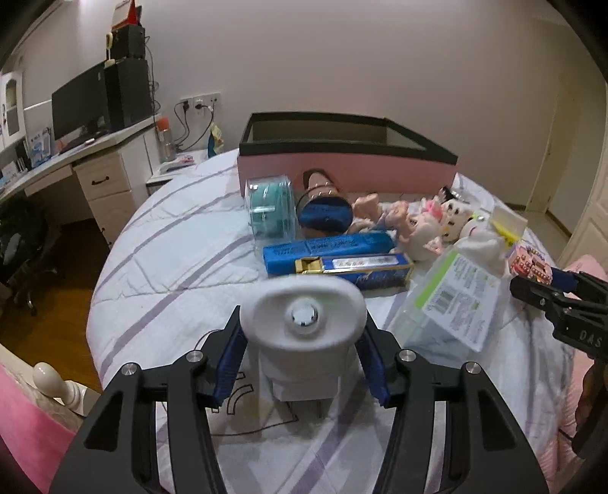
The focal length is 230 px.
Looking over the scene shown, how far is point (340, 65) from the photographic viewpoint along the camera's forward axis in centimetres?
101.6

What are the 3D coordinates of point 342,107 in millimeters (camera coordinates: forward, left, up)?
(1196, -264, 850)

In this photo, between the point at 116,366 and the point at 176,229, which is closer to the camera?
the point at 116,366

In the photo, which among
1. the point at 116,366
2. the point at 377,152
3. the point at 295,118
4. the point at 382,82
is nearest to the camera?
the point at 116,366

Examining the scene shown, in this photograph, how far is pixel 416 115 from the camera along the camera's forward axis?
1.250m

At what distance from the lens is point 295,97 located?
1124 millimetres

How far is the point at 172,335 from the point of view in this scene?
11.5 centimetres

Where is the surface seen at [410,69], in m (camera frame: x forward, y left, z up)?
(1.032, -0.720, 1.153)

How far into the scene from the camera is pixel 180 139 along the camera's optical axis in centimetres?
115.4

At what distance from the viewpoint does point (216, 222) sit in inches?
7.91

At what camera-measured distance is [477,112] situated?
1215 millimetres

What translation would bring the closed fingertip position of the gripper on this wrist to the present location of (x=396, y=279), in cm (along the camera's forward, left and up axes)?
(1.9, -6.7, 1.5)

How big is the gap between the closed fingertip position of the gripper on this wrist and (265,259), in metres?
0.042

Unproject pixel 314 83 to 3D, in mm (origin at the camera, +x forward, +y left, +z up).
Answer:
(1082, -92, 941)

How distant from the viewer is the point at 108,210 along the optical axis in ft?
2.707

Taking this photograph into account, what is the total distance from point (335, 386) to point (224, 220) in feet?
0.550

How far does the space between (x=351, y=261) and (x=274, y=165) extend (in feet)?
0.447

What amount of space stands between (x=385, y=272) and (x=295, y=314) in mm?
89

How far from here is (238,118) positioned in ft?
3.803

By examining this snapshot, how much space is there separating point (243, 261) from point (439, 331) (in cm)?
13.3

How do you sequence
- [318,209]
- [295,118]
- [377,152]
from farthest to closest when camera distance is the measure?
[295,118] → [377,152] → [318,209]

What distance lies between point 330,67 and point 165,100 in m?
0.963

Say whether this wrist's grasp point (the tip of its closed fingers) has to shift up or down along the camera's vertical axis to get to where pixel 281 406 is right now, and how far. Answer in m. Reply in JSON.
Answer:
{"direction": "down", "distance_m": 0.038}

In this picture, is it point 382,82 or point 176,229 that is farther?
point 382,82

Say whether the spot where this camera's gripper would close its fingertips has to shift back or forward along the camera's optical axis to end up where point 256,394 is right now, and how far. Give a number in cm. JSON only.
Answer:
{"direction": "back", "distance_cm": 3.5}

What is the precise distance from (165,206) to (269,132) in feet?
0.856
